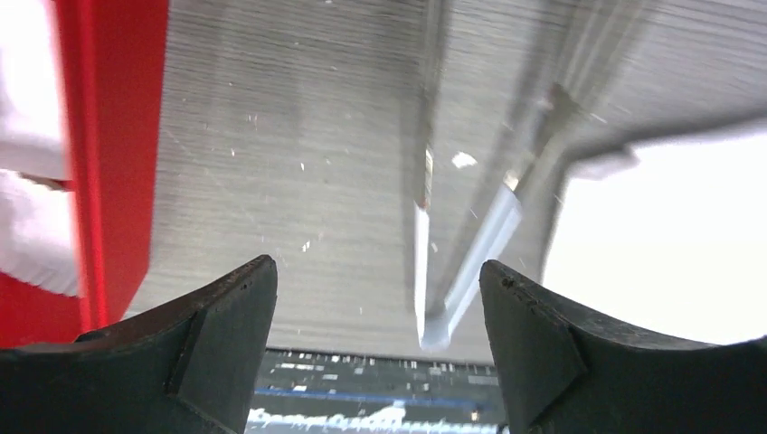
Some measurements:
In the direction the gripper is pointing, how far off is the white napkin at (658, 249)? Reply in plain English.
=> 4.7 centimetres from the fingertips.
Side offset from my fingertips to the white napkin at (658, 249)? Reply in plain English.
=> 16.0 centimetres right, approximately.
